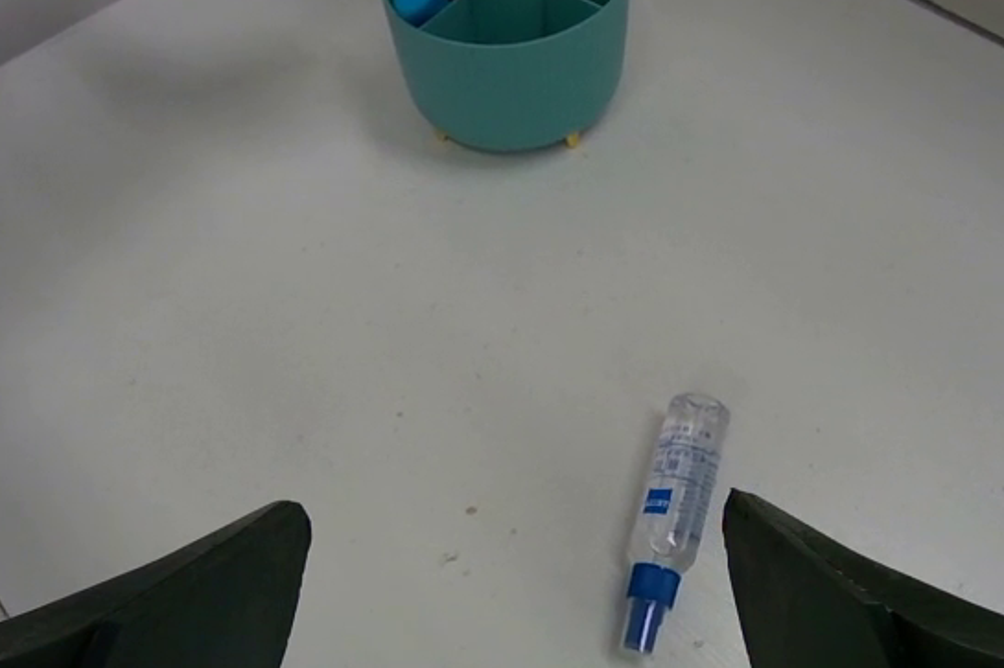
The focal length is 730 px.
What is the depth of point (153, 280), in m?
0.46
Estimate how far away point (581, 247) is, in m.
0.45
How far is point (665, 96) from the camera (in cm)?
50.0
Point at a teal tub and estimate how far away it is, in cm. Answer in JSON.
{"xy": [503, 56], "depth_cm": 39.7}
